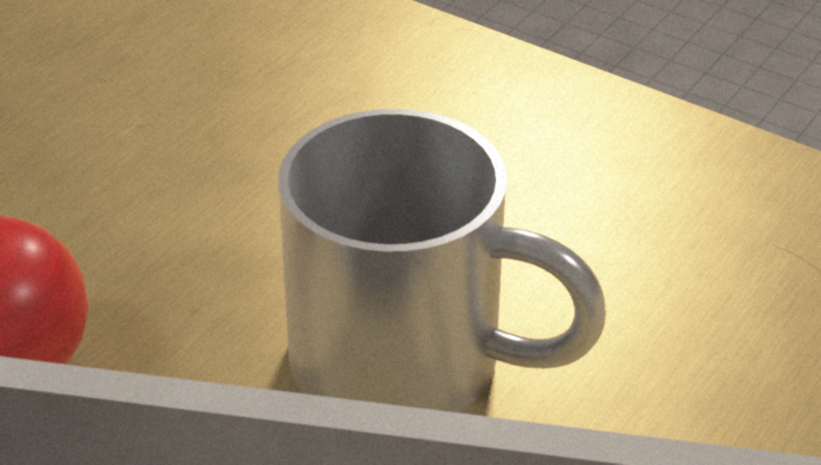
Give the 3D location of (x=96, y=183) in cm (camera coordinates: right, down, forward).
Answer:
(-12.0, -1.9, 62.3)

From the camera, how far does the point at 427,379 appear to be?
1.690 ft

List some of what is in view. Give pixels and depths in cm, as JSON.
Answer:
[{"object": "mug", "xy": [417, 292], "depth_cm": 48.9}]

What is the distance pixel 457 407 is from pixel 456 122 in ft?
0.30

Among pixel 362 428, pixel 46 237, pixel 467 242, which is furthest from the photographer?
pixel 46 237

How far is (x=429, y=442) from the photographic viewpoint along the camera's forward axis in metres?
0.42

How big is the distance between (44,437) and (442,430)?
0.367 ft

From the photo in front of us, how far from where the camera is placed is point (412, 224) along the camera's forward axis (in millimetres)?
558

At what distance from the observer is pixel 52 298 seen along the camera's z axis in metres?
0.51

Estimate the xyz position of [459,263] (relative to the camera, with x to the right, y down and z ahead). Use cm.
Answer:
(1.5, 0.9, 48.9)

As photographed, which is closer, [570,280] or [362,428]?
[362,428]

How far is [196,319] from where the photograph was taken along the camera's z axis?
0.57 m

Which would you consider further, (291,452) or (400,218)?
(400,218)

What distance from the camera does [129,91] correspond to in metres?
0.67

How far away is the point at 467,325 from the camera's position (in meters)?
0.51

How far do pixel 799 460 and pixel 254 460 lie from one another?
5.66 inches

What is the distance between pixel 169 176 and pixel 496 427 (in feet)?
0.79

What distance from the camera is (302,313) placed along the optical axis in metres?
0.51
